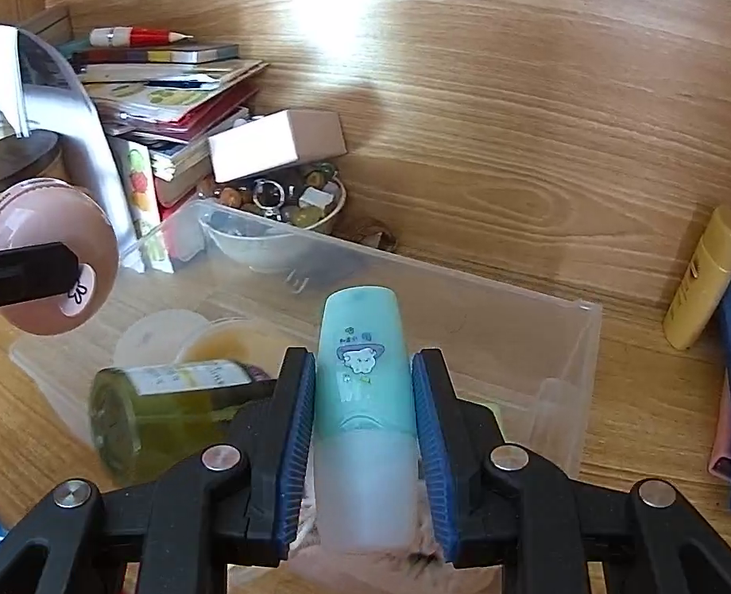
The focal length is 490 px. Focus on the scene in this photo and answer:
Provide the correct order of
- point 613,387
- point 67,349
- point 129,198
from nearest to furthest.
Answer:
point 67,349 < point 613,387 < point 129,198

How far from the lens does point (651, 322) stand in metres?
0.328

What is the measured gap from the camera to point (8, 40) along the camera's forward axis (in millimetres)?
197

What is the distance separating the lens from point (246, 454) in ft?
0.269

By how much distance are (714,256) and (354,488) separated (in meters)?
0.278

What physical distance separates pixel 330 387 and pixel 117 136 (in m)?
0.279

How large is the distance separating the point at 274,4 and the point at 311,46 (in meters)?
0.045

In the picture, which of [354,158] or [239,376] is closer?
[239,376]

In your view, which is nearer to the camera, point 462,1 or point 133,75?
point 462,1

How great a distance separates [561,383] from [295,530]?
0.726 feet

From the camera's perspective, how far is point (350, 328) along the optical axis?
0.126 metres

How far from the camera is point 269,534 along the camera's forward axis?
0.067 meters

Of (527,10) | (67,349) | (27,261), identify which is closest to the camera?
(27,261)

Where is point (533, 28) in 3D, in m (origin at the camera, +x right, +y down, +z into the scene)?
(0.107, -0.165, 0.262)

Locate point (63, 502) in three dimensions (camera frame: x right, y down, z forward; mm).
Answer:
(-48, 34, 63)

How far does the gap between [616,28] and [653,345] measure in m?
0.218

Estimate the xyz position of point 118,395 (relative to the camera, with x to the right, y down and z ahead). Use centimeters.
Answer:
(-7.3, 3.1, 13.2)

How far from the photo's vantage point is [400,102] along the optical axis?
0.329 m

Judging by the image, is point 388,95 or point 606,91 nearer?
point 606,91

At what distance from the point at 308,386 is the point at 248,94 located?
1.011ft

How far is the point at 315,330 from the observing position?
322mm

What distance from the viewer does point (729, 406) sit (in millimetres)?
241

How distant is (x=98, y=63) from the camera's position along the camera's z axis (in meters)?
0.325
